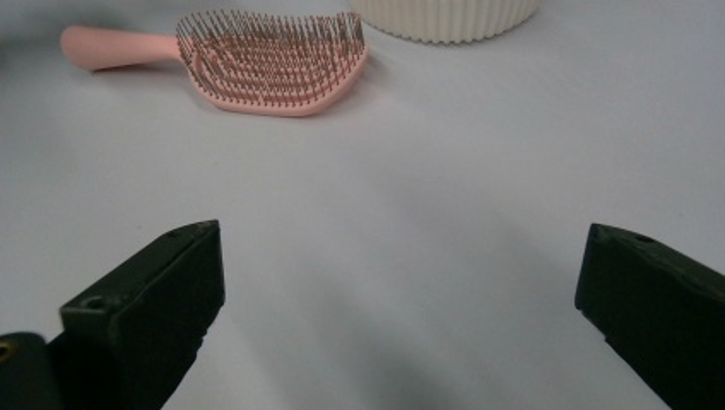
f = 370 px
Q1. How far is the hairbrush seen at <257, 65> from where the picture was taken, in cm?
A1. 23.4 centimeters

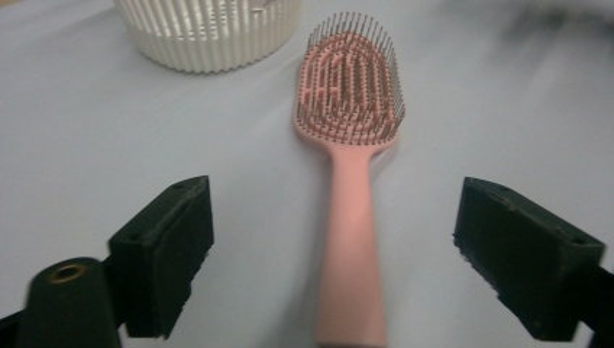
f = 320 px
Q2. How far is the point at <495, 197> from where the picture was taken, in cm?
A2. 8.0 centimeters

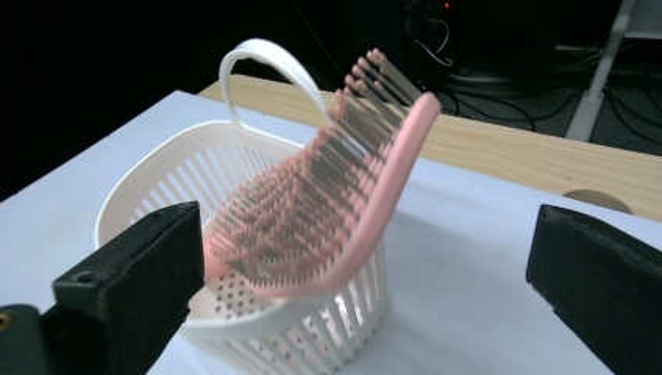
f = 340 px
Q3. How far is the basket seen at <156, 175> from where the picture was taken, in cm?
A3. 22.2 centimeters

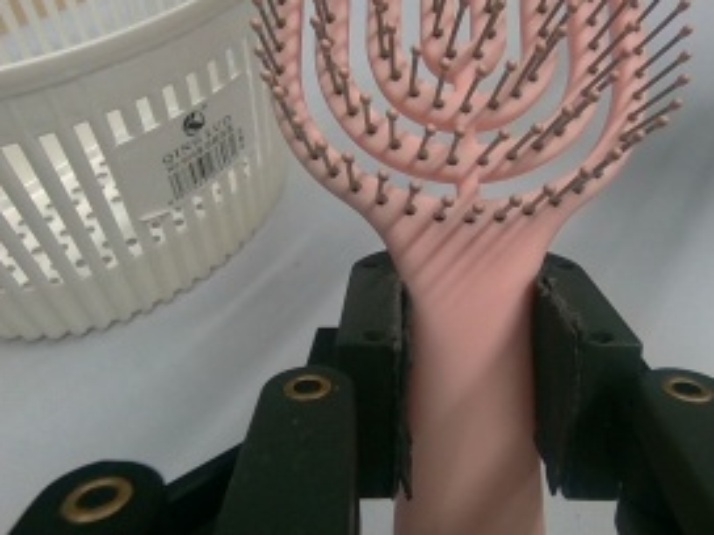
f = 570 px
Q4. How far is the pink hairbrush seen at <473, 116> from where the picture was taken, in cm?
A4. 7.6 centimeters

